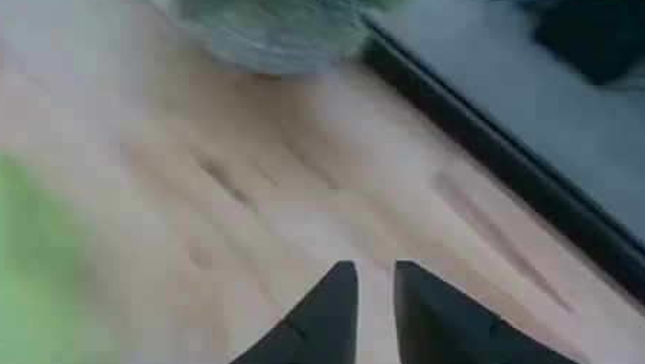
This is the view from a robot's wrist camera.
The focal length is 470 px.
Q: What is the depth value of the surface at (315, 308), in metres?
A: 0.077
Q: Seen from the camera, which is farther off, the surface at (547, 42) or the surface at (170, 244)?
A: surface at (547, 42)
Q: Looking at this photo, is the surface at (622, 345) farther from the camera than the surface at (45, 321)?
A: yes
